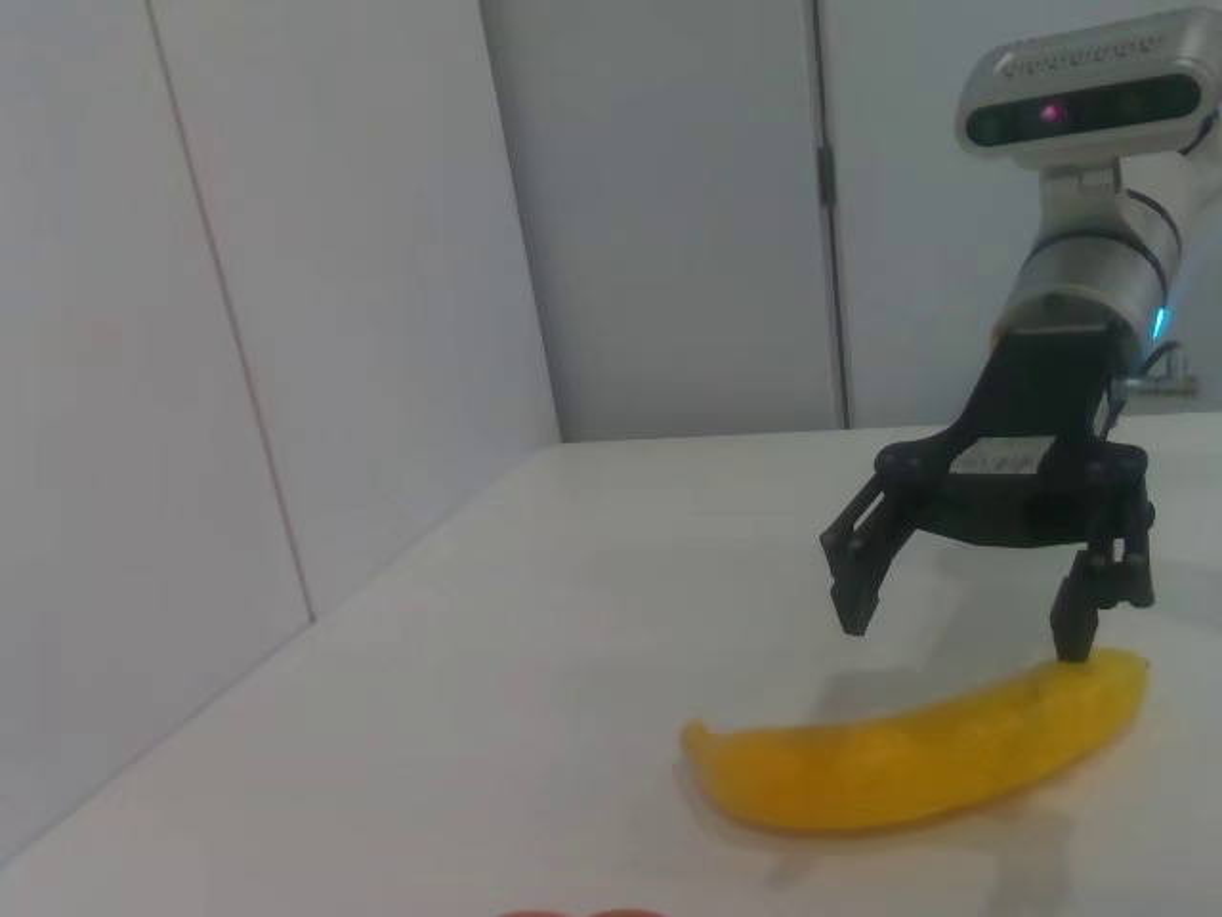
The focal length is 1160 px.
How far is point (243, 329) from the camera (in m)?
0.622
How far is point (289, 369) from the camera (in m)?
0.657
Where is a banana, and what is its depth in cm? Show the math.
Position in the image: (927, 763)
Opposite edges: (704, 790), (1135, 712)
Size in pixels = √((1135 - 704)² + (790 - 712)²) = 438 px
Actual size ≈ 16.5 cm
Depth = focal length × actual size / size in pixels = 1160 × 16.5 / 438 = 43.7 cm
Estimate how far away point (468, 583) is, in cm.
69.8
